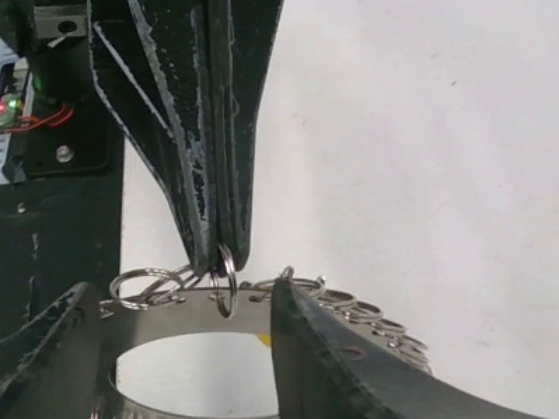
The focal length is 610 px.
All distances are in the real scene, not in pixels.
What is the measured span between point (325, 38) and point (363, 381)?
1.638ft

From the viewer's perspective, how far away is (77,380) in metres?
0.110

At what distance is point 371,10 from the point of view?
575mm

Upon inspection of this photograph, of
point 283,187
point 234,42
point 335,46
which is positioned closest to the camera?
point 234,42

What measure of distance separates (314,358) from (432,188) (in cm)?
37.5

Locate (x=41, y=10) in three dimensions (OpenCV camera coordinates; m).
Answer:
(-0.166, -0.139, 0.404)

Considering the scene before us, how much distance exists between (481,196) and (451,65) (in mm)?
137

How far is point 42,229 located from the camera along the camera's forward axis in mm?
428

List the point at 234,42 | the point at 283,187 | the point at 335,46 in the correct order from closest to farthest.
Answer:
the point at 234,42
the point at 283,187
the point at 335,46

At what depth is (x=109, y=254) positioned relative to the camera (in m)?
0.419

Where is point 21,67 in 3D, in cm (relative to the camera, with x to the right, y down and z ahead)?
(-23.8, -13.1, 53.2)

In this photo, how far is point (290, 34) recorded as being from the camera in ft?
1.827

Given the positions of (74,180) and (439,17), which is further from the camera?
(439,17)

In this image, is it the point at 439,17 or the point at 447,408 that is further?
the point at 439,17

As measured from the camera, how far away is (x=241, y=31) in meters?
0.151

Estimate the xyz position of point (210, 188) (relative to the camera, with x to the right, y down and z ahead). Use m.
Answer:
(-0.019, -0.006, 0.160)

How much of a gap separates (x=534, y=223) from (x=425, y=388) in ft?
1.265

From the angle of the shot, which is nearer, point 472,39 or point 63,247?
point 63,247

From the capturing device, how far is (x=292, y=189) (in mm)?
454

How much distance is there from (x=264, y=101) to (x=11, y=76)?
233mm

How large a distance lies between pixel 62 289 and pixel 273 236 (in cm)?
15.2

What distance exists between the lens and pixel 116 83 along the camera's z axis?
0.610 feet

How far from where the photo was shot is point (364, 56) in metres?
0.538
